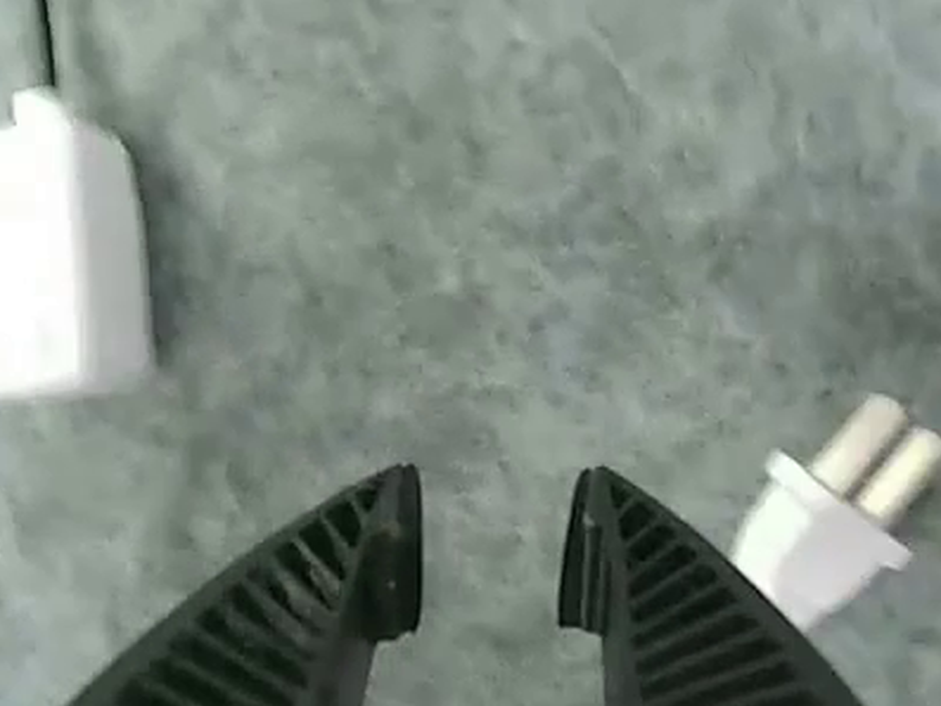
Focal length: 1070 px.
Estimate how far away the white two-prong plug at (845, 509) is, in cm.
15.8
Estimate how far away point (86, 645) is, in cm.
21.0
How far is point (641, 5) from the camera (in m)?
0.179
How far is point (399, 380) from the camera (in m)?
0.190
